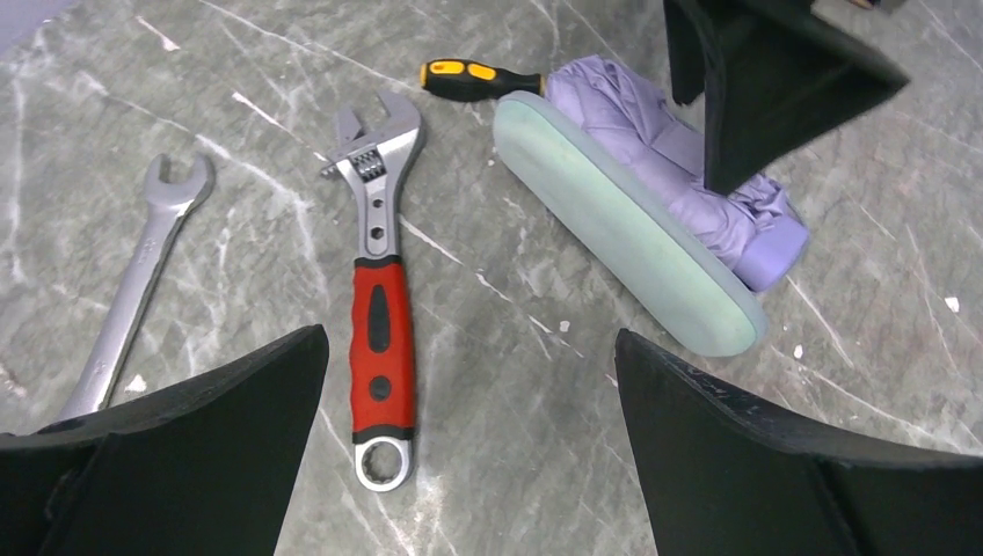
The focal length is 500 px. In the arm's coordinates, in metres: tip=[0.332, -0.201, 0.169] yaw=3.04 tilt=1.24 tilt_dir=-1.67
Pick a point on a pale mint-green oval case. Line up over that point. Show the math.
Pale mint-green oval case: pixel (626, 238)
Spot straight below the gripper: (484, 402)
Offset right in the image ≈ 0.074 m
Offset up in the image ≈ 0.075 m
Image right, in the arm's axes = (cos(yaw), sin(yaw)) = (cos(3.04), sin(3.04)) = (-0.995, 0.101)
Image up, in the arm's axes = (-sin(yaw), cos(yaw)) = (-0.101, -0.995)
Move = offset right × image right + offset up × image up = 0.074 × (-0.995, 0.101) + 0.075 × (-0.101, -0.995) = (-0.081, -0.067) m
Target = tip + move = (0.332, -0.201) + (-0.081, -0.067) = (0.251, -0.268) m
Length of the move = √((-0.081)² + (-0.067)²) = 0.105 m
Lined up already (within 0.02 m)? 0.105 ≥ 0.02, so no
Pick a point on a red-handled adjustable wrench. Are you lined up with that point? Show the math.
Red-handled adjustable wrench: pixel (379, 313)
Spot straight below the gripper: (484, 402)
Offset right in the image ≈ -0.061 m
Offset up in the image ≈ 0.049 m
Image right, in the arm's axes = (cos(yaw), sin(yaw)) = (cos(3.04), sin(3.04)) = (-0.995, 0.101)
Image up, in the arm's axes = (-sin(yaw), cos(yaw)) = (-0.101, -0.995)
Move = offset right × image right + offset up × image up = -0.061 × (-0.995, 0.101) + 0.049 × (-0.101, -0.995) = (0.056, -0.055) m
Target = tip + move = (0.332, -0.201) + (0.056, -0.055) = (0.388, -0.256) m
Length of the move = √(0.056² + (-0.055)²) = 0.078 m
Lined up (within 0.02 m)? 0.078 ≥ 0.02, so no
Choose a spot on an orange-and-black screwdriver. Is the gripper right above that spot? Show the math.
Orange-and-black screwdriver: pixel (475, 79)
Spot straight below the gripper: (484, 402)
Offset right in the image ≈ -0.007 m
Offset up in the image ≈ 0.210 m
Image right, in the arm's axes = (cos(yaw), sin(yaw)) = (cos(3.04), sin(3.04)) = (-0.995, 0.101)
Image up, in the arm's axes = (-sin(yaw), cos(yaw)) = (-0.101, -0.995)
Move = offset right × image right + offset up × image up = -0.007 × (-0.995, 0.101) + 0.210 × (-0.101, -0.995) = (-0.014, -0.210) m
Target = tip + move = (0.332, -0.201) + (-0.014, -0.210) = (0.318, -0.411) m
Length of the move = √((-0.014)² + (-0.210)²) = 0.210 m
Lined up (within 0.02 m)? 0.210 ≥ 0.02, so no
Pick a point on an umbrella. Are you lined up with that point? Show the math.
Umbrella: pixel (684, 151)
Spot straight below the gripper: (484, 402)
Offset right in the image ≈ 0.111 m
Offset up in the image ≈ 0.130 m
Image right, in the arm's axes = (cos(yaw), sin(yaw)) = (cos(3.04), sin(3.04)) = (-0.995, 0.101)
Image up, in the arm's axes = (-sin(yaw), cos(yaw)) = (-0.101, -0.995)
Move = offset right × image right + offset up × image up = 0.111 × (-0.995, 0.101) + 0.130 × (-0.101, -0.995) = (-0.124, -0.118) m
Target = tip + move = (0.332, -0.201) + (-0.124, -0.118) = (0.208, -0.319) m
Length of the move = √((-0.124)² + (-0.118)²) = 0.171 m
Lined up (within 0.02 m)? 0.171 ≥ 0.02, so no
